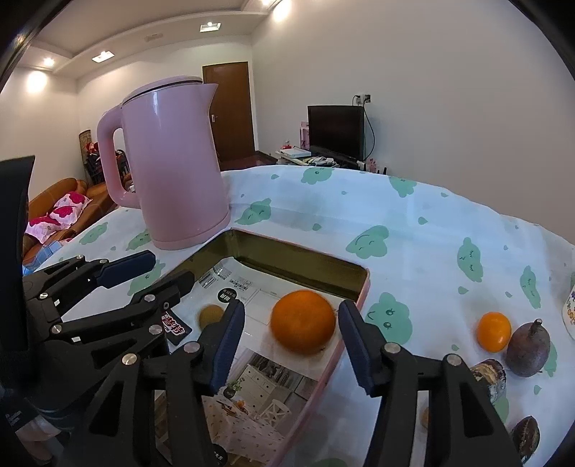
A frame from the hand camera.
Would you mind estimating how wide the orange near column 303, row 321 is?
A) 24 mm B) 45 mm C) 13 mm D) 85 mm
B
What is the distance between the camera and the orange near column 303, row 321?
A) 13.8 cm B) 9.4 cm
A
